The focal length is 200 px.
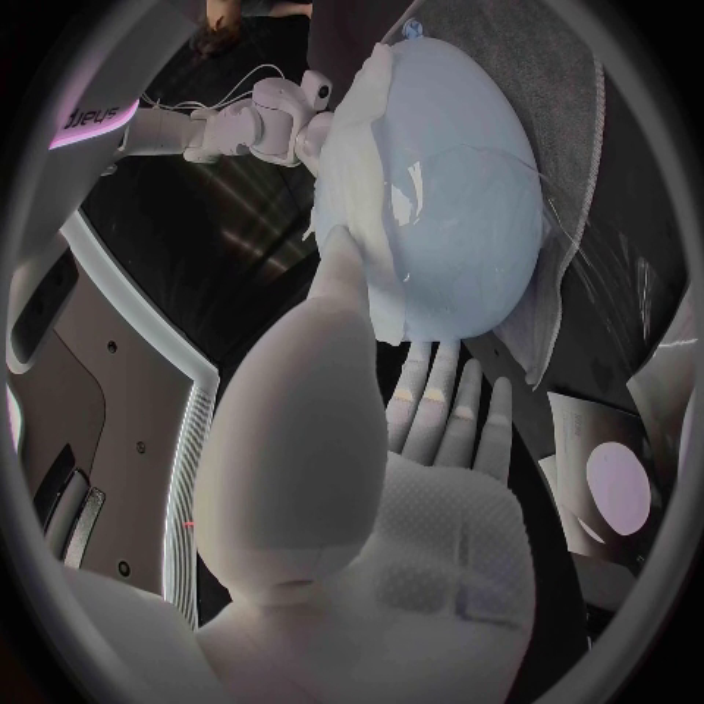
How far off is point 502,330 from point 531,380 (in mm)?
63

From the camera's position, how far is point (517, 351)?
0.197 m

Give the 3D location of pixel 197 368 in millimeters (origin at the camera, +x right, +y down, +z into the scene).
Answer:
(-1308, 107, 1355)

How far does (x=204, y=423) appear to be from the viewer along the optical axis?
1.281 metres

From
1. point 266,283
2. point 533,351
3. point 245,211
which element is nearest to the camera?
point 533,351

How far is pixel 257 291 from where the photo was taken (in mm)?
1195

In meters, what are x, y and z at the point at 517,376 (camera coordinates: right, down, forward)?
(0.222, 0.026, 0.221)

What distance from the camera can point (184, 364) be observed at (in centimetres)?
124.5

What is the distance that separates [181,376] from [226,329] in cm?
48.4

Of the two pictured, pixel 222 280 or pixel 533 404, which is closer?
pixel 533 404

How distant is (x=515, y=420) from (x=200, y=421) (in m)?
1.802

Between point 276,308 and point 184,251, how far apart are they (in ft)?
2.312

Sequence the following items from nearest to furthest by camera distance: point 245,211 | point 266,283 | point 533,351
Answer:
point 533,351, point 245,211, point 266,283

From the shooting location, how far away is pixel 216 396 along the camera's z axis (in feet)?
4.757

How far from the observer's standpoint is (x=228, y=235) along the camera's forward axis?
3.016 feet

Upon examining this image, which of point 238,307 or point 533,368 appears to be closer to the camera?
point 533,368

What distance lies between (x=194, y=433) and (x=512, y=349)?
176.8 centimetres

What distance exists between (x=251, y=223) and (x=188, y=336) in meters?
1.044

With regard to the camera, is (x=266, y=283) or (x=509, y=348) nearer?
(x=509, y=348)

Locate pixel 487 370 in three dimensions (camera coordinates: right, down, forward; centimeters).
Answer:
(23.2, 2.5, 30.5)

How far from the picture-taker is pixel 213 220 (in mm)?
846

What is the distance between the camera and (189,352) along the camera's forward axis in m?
1.321

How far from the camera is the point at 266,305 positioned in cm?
128.0
